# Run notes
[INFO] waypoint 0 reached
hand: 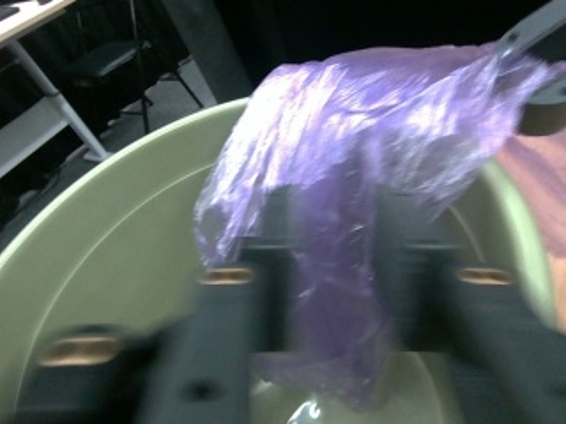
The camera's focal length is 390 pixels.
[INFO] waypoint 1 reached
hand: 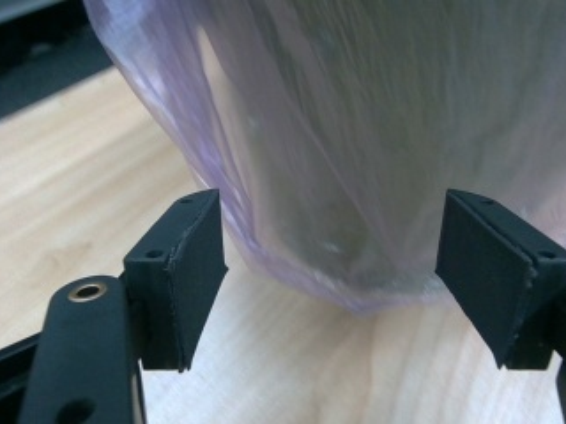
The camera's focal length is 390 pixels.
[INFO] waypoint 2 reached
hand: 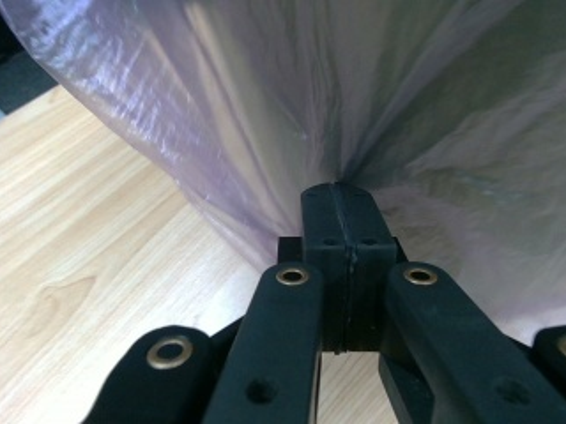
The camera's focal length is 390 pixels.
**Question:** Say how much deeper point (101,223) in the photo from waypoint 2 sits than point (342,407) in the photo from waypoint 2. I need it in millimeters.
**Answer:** 76 millimetres

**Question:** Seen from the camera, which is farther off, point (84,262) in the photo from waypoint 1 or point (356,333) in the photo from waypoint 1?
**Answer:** point (84,262) in the photo from waypoint 1

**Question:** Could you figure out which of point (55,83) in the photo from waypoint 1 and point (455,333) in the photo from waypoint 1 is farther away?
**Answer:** point (55,83) in the photo from waypoint 1

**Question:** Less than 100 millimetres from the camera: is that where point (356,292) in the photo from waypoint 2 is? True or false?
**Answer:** true

